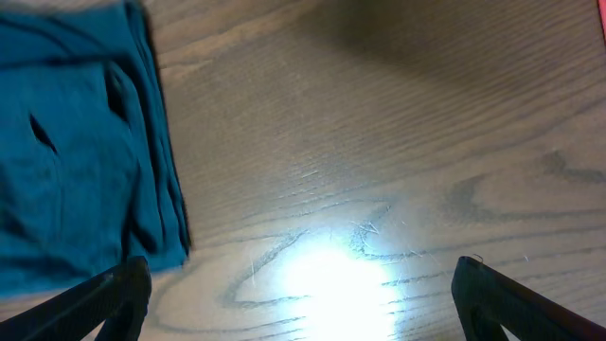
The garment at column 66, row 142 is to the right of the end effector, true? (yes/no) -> No.
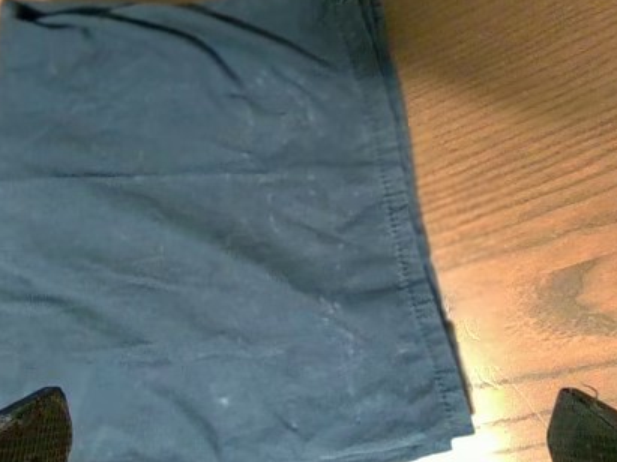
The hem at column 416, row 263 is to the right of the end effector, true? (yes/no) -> Yes.
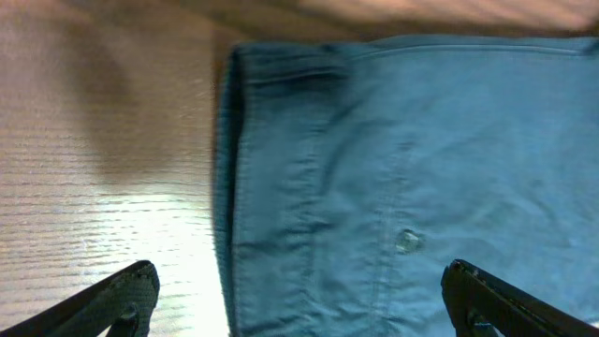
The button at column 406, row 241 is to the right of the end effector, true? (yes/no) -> Yes.
